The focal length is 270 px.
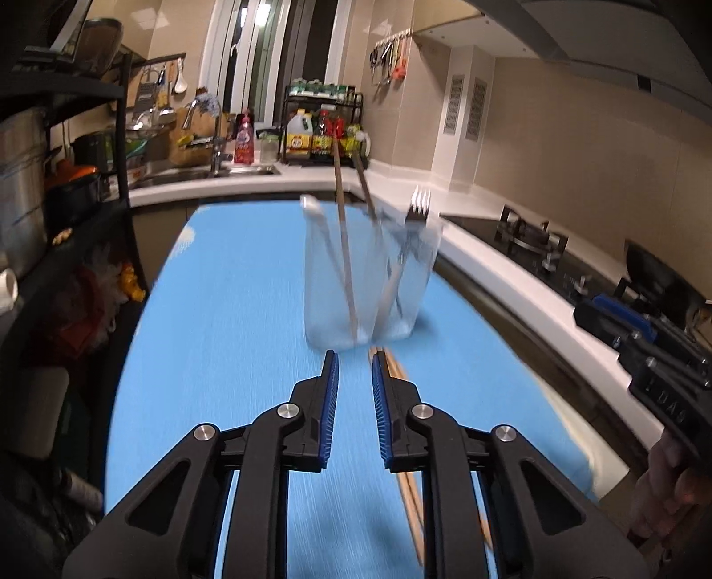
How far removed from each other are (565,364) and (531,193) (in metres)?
0.802

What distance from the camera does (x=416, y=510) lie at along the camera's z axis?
163 millimetres

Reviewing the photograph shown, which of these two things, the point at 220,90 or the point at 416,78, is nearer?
the point at 416,78

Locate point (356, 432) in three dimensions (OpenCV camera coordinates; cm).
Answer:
(0.0, 13.1, 22.8)

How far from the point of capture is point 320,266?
0.264 m

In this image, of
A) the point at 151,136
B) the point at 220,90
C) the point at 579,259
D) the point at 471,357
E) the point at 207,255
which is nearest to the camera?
the point at 471,357

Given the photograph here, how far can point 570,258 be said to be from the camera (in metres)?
0.608

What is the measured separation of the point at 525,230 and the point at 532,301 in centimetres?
35.7

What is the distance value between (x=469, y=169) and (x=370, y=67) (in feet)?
2.450

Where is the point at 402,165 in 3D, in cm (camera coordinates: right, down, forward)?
(20.0, -54.7, 110.7)

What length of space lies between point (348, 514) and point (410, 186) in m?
1.072

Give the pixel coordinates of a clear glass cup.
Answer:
(370, 285)

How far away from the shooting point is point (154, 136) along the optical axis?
0.859 m

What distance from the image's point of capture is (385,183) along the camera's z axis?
998 millimetres

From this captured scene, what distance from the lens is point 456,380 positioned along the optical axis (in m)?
0.295

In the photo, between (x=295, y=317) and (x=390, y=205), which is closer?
(x=295, y=317)

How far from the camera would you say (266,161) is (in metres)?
1.240

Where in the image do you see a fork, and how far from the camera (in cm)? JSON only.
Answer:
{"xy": [418, 209], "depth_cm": 30.5}

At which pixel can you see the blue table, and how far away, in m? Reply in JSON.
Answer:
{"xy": [232, 285], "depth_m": 0.394}

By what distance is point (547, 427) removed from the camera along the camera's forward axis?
0.763 ft
